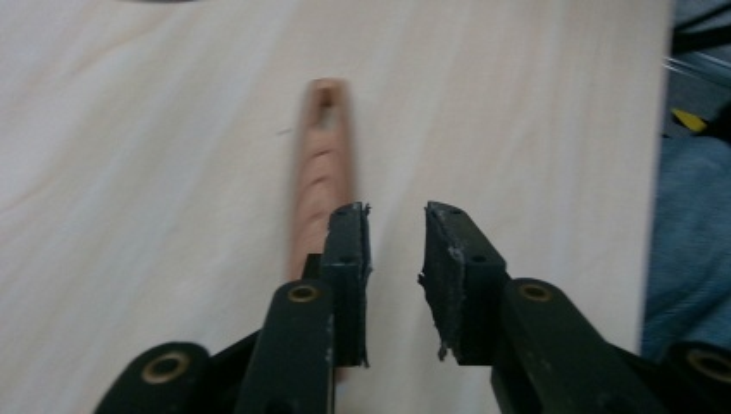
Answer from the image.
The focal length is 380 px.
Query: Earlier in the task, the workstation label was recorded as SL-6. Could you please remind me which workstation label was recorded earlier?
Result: It was SL-6.
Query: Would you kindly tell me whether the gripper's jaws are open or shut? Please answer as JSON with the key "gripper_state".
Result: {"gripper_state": "open"}
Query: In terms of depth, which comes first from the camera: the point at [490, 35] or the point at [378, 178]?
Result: point at [378, 178]
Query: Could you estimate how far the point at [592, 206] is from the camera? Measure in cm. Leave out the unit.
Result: 16.9
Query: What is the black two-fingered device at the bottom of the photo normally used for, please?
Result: It is normally used for grasping and holding objects.
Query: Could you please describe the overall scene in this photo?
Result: A black two-fingered gripper reaches over a pale, wood-grained surface. A slim, brownish object with a slot near its far end lies partly behind the left finger. Along the right edge, beyond the surface, there is some blue denim-like fabric and a small patch of yellow.
